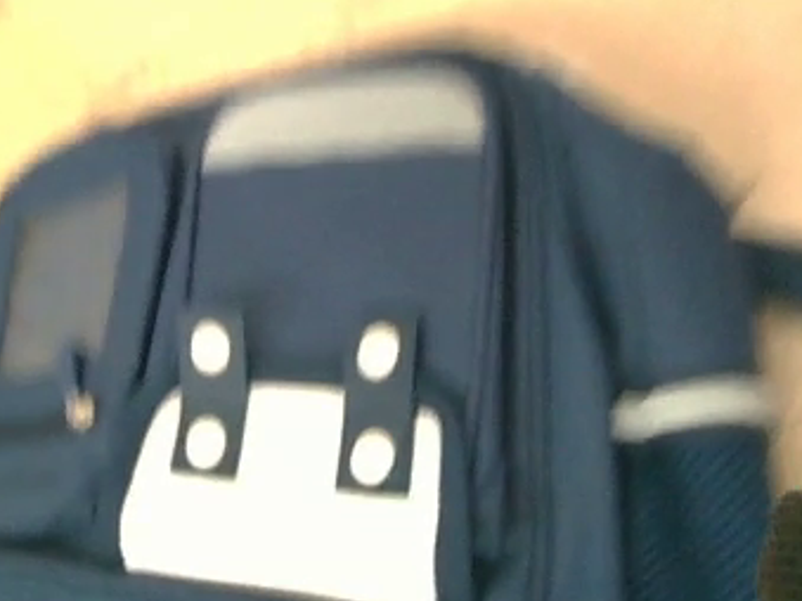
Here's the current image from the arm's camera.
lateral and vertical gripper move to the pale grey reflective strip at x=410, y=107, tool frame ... 4 cm to the right and 4 cm down
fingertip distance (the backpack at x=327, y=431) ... 21 cm
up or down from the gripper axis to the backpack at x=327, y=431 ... down
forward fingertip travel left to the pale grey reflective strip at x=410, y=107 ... 25 cm
